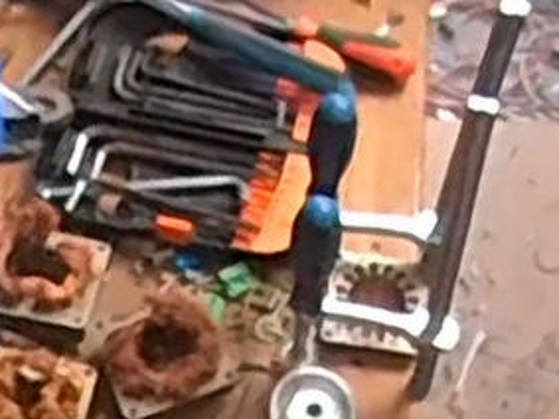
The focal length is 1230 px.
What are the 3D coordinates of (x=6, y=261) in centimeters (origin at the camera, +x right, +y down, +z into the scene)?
(-19.0, 3.8, 89.2)

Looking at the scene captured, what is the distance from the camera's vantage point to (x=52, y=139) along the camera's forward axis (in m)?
0.994

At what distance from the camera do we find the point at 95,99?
1.015 metres

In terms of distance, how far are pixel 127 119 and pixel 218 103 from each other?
0.073m

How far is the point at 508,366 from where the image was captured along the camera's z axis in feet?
5.615

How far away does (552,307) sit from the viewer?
69.85 inches

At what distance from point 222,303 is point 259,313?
0.029 m

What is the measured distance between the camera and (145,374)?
0.865 metres

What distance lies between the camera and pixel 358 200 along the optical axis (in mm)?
981

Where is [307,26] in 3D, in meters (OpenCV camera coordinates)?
(0.024, -0.154, 1.063)

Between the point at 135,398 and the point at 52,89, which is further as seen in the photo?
the point at 52,89

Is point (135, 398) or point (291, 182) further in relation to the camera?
point (291, 182)

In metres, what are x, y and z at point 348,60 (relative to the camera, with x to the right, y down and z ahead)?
(0.058, -0.123, 1.034)

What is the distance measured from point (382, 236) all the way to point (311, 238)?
0.166 m

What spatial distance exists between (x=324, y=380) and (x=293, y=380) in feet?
0.078

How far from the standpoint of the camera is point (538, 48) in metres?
2.099

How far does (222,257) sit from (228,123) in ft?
0.399

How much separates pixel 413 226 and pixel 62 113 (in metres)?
0.291

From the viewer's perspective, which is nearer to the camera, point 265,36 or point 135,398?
point 135,398

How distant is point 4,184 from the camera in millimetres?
975

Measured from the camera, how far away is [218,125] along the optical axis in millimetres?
1006
